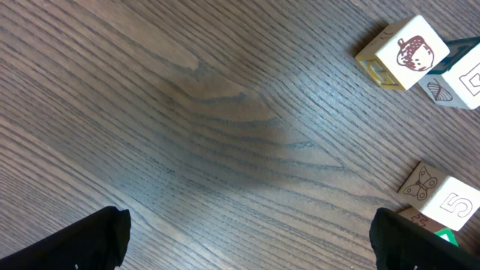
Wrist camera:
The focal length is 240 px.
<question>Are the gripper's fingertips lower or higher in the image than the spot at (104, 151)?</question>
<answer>Lower.</answer>
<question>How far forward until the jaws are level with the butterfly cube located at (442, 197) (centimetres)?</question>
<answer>Approximately 5.4 cm.</answer>
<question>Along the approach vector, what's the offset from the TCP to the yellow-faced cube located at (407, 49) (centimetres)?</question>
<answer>Approximately 7.5 cm.</answer>
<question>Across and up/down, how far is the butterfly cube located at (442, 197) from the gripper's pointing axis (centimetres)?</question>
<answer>13.3 cm right, then 3.4 cm down.</answer>
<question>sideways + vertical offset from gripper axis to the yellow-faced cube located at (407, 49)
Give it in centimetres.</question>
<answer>9.5 cm right, then 5.6 cm up.</answer>
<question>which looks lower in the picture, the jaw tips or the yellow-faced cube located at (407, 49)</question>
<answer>The jaw tips.</answer>
